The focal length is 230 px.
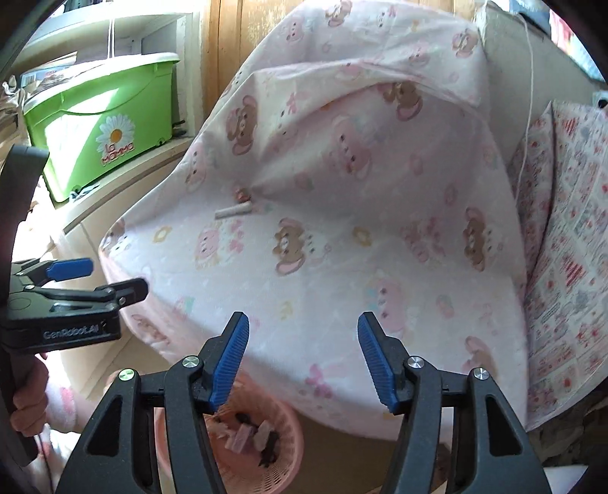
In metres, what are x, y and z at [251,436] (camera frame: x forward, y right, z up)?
(0.394, -0.116, -0.398)

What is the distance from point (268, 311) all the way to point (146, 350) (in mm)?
597

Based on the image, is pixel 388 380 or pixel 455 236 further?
pixel 455 236

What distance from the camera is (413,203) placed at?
0.270m

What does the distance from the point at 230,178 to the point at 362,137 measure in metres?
0.213

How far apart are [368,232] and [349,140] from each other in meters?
0.122

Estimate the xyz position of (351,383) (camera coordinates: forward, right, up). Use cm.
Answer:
(15.7, 3.6, -9.7)

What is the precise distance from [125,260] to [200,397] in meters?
0.262

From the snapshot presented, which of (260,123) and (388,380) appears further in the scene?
(260,123)

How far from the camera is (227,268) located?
23.7cm

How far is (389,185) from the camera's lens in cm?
26.9

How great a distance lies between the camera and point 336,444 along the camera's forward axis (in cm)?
40.8

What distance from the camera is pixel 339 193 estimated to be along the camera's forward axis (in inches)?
11.85

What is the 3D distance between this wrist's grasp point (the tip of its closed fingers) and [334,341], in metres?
0.070

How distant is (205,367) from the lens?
0.071 m

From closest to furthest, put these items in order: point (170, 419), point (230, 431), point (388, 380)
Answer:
point (170, 419)
point (388, 380)
point (230, 431)

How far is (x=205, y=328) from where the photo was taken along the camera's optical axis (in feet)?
0.608

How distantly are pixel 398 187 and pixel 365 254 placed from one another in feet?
0.315

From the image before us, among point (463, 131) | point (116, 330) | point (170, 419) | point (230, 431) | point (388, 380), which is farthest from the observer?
point (230, 431)

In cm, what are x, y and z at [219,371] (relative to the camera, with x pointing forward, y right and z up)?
(7.1, -3.0, -4.0)

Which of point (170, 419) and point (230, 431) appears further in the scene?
point (230, 431)

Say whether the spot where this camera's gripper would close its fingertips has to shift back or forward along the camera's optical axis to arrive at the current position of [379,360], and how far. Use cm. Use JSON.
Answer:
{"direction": "back", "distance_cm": 5.0}

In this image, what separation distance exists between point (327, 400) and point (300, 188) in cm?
26.0

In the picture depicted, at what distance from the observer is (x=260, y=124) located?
310 millimetres

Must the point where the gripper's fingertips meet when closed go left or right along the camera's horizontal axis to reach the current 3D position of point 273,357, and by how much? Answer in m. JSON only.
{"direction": "left", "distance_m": 0.025}

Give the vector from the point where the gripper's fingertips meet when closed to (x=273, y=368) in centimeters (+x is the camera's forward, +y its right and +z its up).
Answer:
(3.7, -2.5, -5.1)

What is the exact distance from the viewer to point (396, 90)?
192mm
